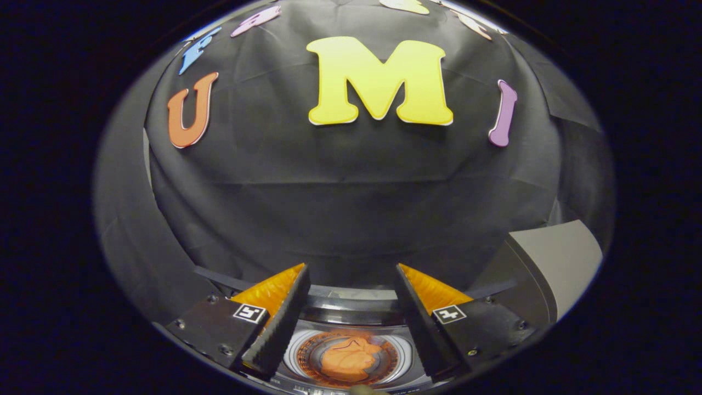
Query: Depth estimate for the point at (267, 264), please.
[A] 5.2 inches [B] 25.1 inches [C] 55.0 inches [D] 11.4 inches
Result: B
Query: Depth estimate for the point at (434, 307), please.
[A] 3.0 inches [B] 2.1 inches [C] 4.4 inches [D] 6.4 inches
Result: A
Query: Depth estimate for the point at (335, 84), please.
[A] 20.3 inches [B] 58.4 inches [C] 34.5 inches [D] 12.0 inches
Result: D
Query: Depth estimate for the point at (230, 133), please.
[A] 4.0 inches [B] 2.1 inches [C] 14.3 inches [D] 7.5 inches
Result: C
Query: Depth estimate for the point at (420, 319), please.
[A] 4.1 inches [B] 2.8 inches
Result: B
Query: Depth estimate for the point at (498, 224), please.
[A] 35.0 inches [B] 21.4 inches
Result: B
